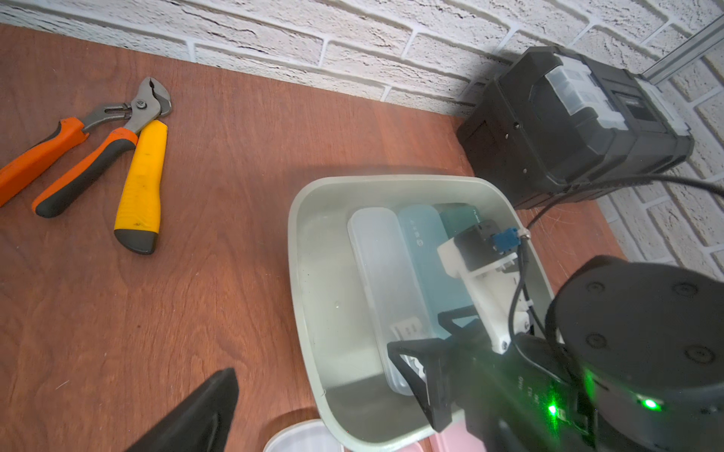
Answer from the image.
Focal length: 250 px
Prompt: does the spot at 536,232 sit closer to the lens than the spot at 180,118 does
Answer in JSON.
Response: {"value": false}

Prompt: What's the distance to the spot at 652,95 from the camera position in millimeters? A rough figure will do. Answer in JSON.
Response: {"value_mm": 474}

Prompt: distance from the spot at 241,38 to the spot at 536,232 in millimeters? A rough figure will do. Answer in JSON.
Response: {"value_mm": 593}

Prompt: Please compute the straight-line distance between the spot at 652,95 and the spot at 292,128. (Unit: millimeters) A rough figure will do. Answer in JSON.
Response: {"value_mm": 664}

